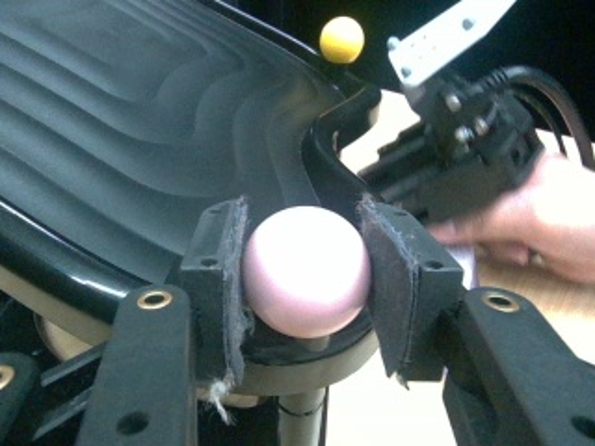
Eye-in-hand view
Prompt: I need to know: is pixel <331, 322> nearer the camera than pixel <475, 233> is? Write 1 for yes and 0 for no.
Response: 1

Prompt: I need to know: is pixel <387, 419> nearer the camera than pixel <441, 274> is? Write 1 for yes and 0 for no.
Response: 0

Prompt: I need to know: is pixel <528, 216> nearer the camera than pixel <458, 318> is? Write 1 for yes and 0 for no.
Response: 0

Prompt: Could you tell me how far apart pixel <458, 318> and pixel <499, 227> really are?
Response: approx. 0.181 meters

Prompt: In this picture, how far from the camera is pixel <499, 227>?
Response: approx. 0.232 meters

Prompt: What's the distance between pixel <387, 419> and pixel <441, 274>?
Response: approx. 0.159 meters

